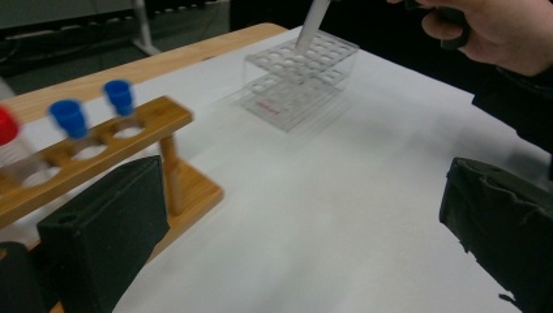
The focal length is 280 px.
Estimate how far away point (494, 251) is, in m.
0.07
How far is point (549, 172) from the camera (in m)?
0.36
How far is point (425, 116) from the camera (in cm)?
42.7
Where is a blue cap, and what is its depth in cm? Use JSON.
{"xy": [65, 112], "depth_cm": 15.4}
